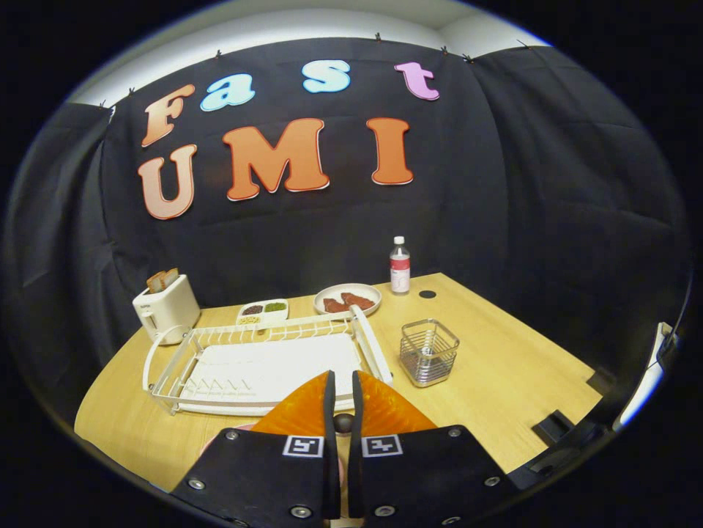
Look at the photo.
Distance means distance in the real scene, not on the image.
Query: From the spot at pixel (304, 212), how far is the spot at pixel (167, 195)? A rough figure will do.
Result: 0.53 m
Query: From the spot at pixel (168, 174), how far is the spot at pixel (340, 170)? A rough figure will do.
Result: 0.64 m
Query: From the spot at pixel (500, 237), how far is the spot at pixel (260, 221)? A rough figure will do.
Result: 0.93 m
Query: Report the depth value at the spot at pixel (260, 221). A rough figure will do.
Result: 0.75 m
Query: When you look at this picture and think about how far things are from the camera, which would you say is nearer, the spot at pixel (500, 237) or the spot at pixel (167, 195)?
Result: The spot at pixel (167, 195)
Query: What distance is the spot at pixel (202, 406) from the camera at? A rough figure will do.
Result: 0.25 m
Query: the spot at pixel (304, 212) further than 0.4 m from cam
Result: Yep
